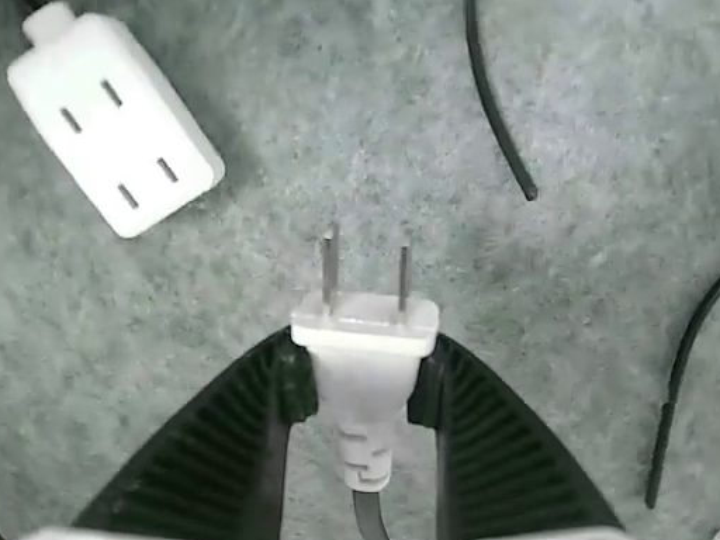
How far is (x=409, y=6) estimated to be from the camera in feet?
0.56

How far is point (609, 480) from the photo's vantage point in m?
0.23

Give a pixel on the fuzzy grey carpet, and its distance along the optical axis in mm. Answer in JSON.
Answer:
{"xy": [615, 49], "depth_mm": 179}

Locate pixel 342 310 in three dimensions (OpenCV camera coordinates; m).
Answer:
(-0.004, 0.008, 0.128)

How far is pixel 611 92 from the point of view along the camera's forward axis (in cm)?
18.3

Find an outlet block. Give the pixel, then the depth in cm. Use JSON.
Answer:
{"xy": [116, 120], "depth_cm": 16.1}

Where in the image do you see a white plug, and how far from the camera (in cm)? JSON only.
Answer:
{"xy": [363, 328], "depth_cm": 12.3}

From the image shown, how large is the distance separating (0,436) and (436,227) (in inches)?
5.98

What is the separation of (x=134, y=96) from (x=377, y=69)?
0.06m

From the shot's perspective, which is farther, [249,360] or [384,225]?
[384,225]

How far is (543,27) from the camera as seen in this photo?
0.18 m

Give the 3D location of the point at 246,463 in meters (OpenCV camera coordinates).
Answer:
(-0.017, 0.029, 0.097)

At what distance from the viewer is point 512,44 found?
0.18 m

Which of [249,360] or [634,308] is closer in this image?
[249,360]

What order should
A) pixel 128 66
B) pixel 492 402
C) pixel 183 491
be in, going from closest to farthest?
pixel 183 491, pixel 492 402, pixel 128 66

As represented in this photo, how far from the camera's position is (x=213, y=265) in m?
0.19

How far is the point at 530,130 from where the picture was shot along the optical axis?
0.608ft

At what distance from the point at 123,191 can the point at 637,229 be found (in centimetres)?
15.3

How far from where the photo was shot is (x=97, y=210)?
187 millimetres

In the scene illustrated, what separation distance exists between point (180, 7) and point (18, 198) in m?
0.07
